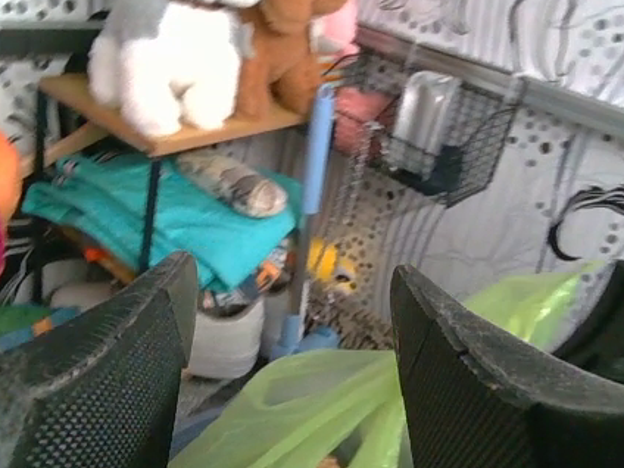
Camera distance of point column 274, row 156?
104.9 centimeters.
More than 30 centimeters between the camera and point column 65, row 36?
Yes.
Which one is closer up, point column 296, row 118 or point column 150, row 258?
Point column 150, row 258.
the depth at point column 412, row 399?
11.9 centimeters.
